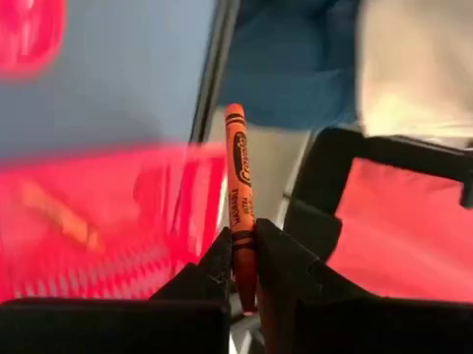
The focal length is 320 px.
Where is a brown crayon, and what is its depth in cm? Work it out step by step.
Location: (240, 192)
Opposite edges: (235, 103), (247, 312)
Size in pixels = sqrt((247 - 235)^2 + (312 - 103)^2) = 209 px
True size ≈ 6.9 cm
Depth = focal length * true size / size in pixels = 320 * 6.9 / 209 = 10.6 cm
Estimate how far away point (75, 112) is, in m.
0.200
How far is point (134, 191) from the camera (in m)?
0.246
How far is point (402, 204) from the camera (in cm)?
166.2
